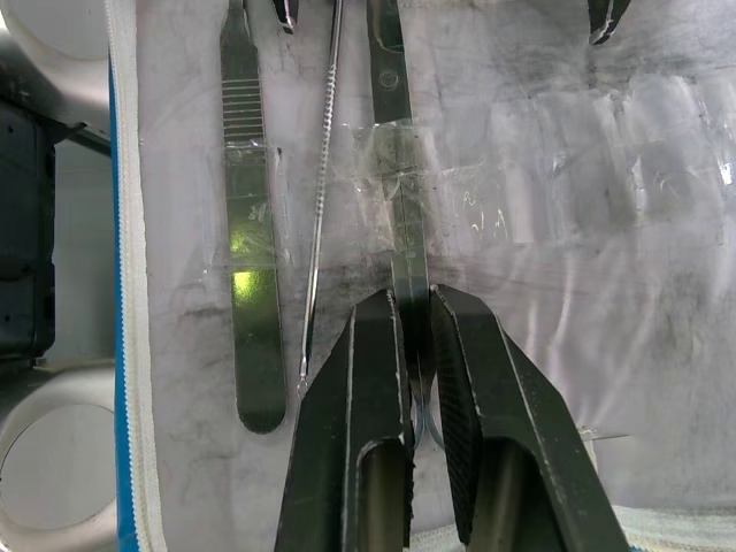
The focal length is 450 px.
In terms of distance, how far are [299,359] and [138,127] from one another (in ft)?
0.216

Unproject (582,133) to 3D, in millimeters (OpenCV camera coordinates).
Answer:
(51, -33, 108)

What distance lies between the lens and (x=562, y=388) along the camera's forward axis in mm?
100

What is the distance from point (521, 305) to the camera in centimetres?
10.2

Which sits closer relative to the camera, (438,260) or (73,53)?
(438,260)

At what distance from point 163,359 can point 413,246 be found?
0.198 ft

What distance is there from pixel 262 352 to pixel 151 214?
4.0 centimetres

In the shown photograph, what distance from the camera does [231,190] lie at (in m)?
0.104

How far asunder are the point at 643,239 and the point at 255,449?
100 millimetres

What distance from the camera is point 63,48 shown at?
0.770ft

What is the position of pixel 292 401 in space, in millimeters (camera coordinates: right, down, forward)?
(-17, 29, 99)

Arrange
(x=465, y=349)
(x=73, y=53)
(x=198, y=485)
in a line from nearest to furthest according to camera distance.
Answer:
(x=465, y=349) → (x=198, y=485) → (x=73, y=53)

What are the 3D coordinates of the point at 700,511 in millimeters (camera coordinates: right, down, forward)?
(73, 53, 99)

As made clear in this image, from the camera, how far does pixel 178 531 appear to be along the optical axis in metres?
0.093

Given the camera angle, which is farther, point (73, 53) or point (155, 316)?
point (73, 53)

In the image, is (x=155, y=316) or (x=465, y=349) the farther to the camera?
(x=155, y=316)

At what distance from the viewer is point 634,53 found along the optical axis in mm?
110

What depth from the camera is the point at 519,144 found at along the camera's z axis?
0.351 ft

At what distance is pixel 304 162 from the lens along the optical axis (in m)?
0.105

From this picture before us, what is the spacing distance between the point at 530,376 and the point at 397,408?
2.3cm

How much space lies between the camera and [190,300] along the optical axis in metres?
0.100

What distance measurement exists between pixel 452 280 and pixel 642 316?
1.75 inches

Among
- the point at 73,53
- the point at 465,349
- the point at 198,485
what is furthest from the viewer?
the point at 73,53
